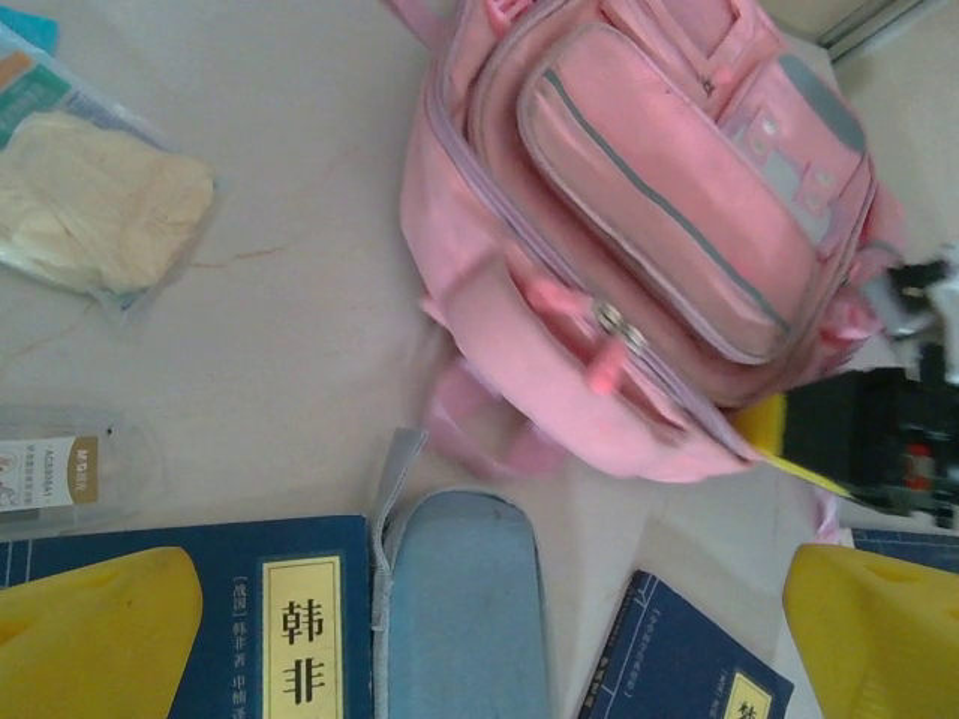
### Tell me: right or left, which direction moves the gripper toward the pale blue pouch at (457, 614)?
A: left B: right
A: left

### what move in the camera's directions, left/right, up/down and forward/back, gets the blue book at (285, 637) to where the pale blue pouch at (457, 614) is?
A: 6.7 cm right, 0.2 cm up and 1.6 cm forward B: 6.7 cm left, 0.2 cm up and 1.6 cm forward
A: 6.7 cm right, 0.2 cm up and 1.6 cm forward

